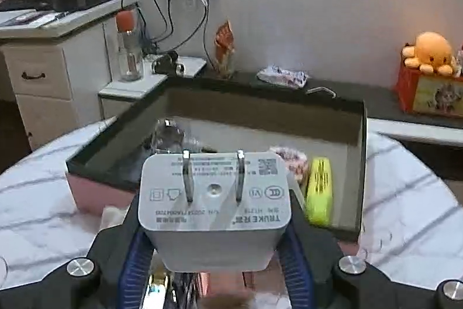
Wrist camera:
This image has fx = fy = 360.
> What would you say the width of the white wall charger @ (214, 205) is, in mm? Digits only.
43
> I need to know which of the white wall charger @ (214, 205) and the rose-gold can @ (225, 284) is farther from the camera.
rose-gold can
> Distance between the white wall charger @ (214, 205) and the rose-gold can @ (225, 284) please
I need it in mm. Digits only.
160
